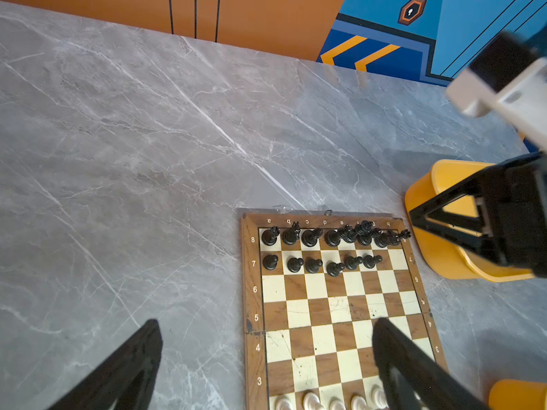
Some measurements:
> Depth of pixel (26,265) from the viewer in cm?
21.0
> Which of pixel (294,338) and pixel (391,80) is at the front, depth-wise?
pixel (294,338)
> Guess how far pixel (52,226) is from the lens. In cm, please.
22.7
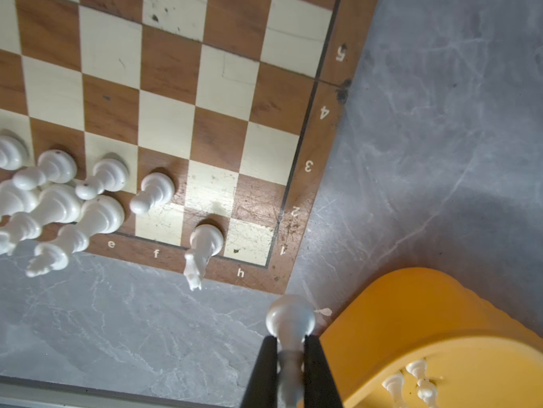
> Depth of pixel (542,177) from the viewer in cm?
14.4
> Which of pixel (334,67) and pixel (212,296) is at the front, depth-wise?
pixel (334,67)
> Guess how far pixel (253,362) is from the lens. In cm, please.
22.2
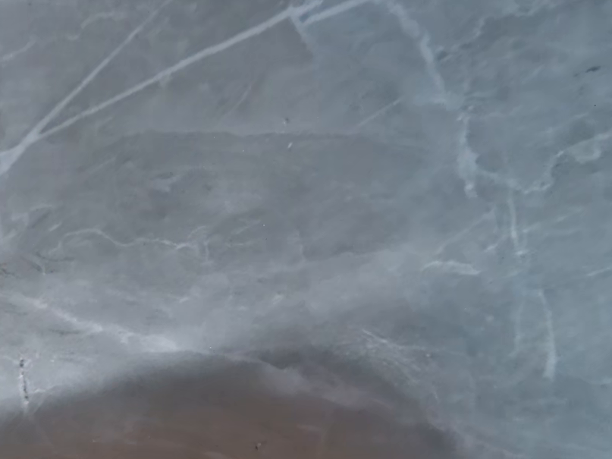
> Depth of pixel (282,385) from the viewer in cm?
16.0
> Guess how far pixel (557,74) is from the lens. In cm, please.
17.4
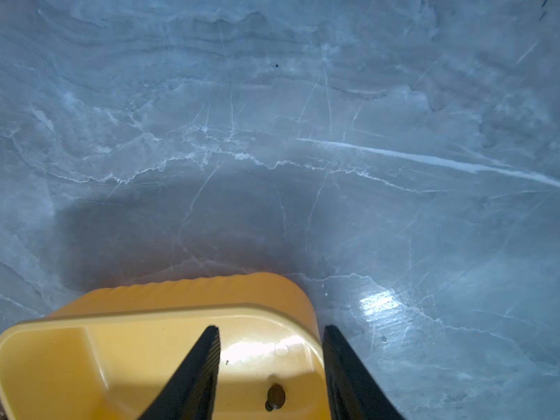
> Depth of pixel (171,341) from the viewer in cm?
21.6
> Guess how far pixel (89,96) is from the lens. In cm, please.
17.7
